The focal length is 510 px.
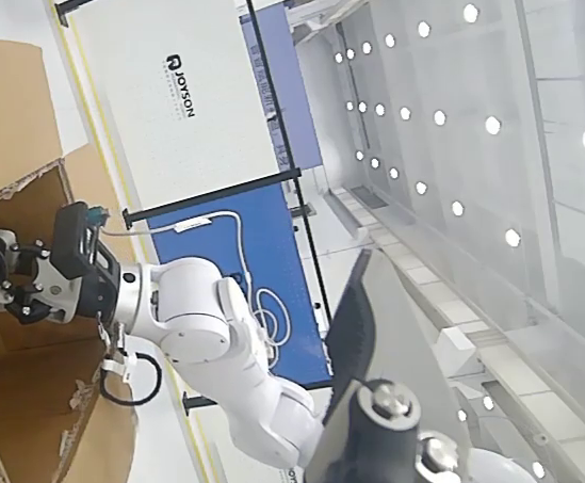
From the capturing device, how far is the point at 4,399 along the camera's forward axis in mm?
483

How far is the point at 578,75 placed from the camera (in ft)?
17.438

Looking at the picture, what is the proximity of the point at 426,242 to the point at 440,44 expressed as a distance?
2477 mm

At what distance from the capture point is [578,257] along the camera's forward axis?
5.925m

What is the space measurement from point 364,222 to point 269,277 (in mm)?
4183

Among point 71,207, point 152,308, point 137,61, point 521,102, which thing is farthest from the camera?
point 521,102

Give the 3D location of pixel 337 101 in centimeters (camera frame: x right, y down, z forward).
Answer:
(58.7, -189.5, 746.6)

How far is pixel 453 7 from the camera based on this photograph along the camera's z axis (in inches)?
251.81

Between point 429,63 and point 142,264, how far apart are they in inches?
280.90

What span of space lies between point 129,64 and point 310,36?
4531 mm

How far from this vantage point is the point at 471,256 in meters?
7.380

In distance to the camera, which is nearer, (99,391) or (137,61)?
(99,391)

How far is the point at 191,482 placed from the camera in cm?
347.2

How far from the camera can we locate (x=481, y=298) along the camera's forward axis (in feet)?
23.268

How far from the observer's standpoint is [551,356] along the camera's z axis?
632.2 cm

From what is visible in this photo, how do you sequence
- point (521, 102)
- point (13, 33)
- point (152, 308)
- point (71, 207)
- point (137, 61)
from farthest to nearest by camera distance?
point (521, 102)
point (137, 61)
point (13, 33)
point (152, 308)
point (71, 207)

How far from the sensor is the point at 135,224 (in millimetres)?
3350

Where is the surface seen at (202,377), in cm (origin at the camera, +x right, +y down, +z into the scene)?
(-9.2, 14.8, 55.5)

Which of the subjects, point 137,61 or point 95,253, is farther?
point 137,61

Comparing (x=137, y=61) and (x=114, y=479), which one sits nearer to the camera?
(x=114, y=479)

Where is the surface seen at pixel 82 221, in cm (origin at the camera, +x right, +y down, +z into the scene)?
(-18.0, -1.8, 42.6)

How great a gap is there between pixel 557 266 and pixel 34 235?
20.776ft

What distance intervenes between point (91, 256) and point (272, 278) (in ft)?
10.118
